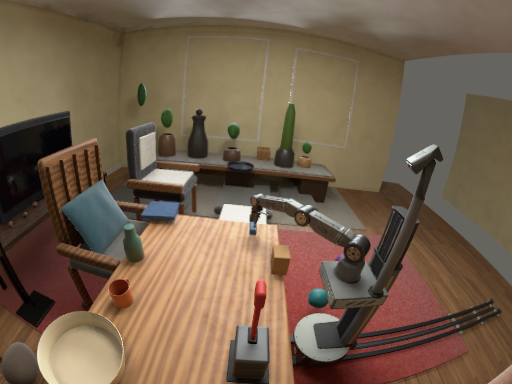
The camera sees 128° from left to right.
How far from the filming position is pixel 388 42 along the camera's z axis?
2.988m

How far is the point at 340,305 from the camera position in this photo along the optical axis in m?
0.964

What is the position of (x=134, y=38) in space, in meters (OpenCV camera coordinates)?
(-2.590, -3.272, 3.652)

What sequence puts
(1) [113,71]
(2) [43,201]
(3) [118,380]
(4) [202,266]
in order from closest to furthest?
(3) [118,380]
(4) [202,266]
(2) [43,201]
(1) [113,71]

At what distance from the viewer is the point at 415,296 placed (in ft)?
6.425

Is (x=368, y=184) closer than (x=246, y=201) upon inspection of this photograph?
No

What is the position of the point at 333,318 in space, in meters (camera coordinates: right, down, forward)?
(0.599, 0.978, 1.522)

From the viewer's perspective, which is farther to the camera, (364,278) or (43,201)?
(43,201)

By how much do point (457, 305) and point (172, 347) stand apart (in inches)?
118.33

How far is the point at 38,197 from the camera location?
1.681m

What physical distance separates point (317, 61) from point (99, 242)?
14.807 ft

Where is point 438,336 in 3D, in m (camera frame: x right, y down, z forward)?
(1.755, 1.389, 1.396)

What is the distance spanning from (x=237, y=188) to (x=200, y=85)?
2.210 m

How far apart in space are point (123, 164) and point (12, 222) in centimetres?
379.6

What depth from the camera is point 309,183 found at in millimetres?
3907

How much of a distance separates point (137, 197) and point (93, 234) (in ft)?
4.210

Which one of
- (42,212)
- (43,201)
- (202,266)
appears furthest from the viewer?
(43,201)

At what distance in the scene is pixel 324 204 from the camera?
157.48 inches

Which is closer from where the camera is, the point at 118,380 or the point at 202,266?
the point at 118,380

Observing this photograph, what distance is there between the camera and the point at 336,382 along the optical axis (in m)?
1.186

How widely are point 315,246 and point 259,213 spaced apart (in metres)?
1.633

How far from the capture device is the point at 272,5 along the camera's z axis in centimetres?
254.0

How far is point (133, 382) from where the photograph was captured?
55.4 centimetres
